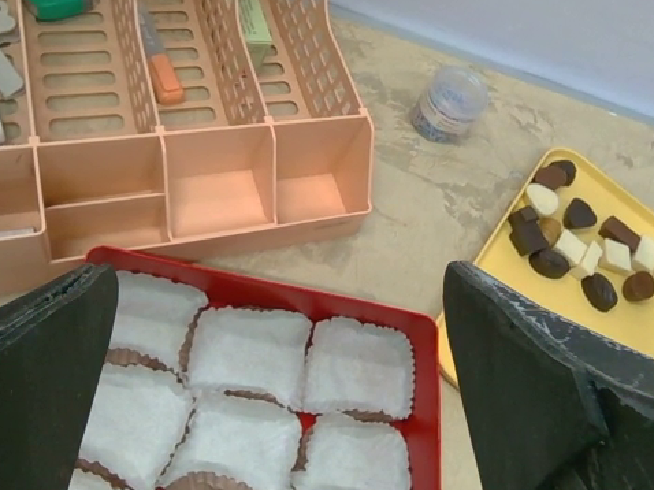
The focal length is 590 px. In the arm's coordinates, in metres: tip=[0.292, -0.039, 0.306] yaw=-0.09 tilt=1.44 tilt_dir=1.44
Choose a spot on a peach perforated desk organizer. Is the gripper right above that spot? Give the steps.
Peach perforated desk organizer: at (229, 171)
Going straight down, the gripper lands at: (169, 455)
Gap right in the picture ≈ 0.019 m
Gap up in the picture ≈ 0.208 m
Picture right, in the arm's axes = (cos(yaw), sin(yaw)) = (cos(-0.09), sin(-0.09)) = (0.996, -0.090)
Picture up, in the arm's axes = (-sin(yaw), cos(yaw)) = (0.090, 0.996)
Move = gap right × picture right + gap up × picture up = 0.019 × (0.996, -0.090) + 0.208 × (0.090, 0.996) = (0.038, 0.205) m
Goal = tip + move = (0.292, -0.039) + (0.038, 0.205) = (0.330, 0.166) m
Length of the move = √(0.038² + 0.205²) = 0.208 m
Lined up (within 0.02 m)? 0.208 ≥ 0.02, so no
